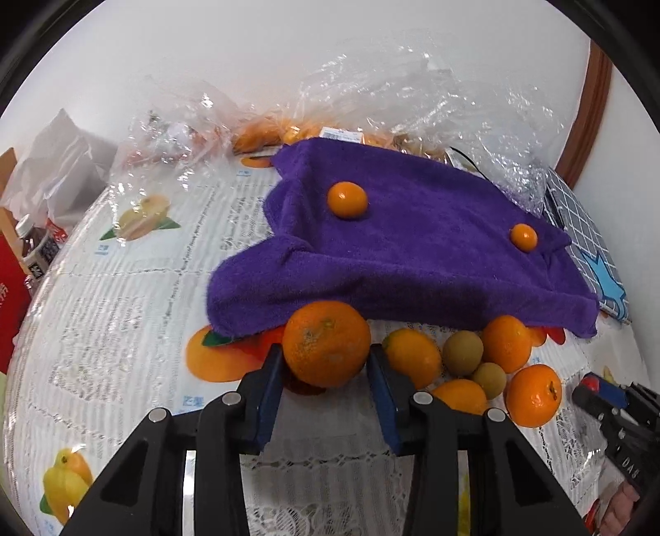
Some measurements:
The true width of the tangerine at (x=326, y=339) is 0.039 m.
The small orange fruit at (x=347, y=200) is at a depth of 0.194 m.
